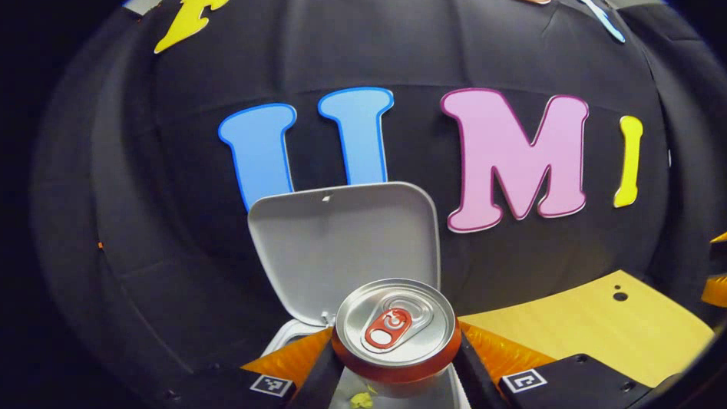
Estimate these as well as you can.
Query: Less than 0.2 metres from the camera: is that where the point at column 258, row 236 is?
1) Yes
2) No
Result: 2
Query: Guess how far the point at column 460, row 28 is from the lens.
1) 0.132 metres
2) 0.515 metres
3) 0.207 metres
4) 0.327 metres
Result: 4
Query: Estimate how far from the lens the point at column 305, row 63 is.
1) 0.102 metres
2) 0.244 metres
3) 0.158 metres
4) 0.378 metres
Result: 4
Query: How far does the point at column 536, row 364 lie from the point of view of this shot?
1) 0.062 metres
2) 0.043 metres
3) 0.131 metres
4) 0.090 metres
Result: 1
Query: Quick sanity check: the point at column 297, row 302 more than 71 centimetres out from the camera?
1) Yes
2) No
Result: 2
